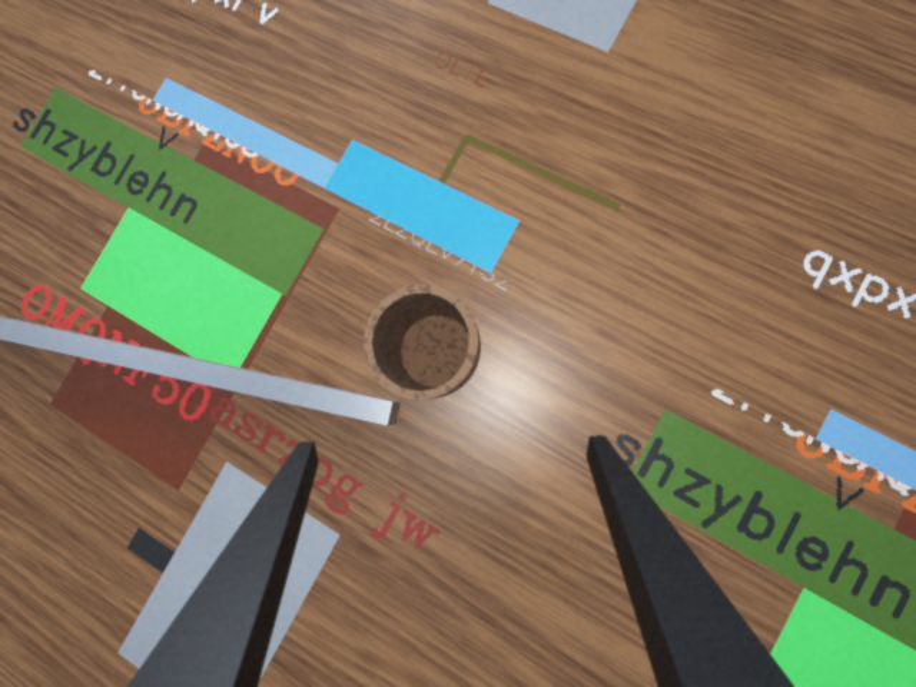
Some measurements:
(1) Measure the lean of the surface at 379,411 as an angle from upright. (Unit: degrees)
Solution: about 90 deg
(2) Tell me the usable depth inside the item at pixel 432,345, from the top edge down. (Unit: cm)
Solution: about 4 centimetres
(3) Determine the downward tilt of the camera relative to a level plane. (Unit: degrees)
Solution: about 80 deg
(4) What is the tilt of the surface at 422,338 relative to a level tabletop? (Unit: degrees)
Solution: about 0 deg
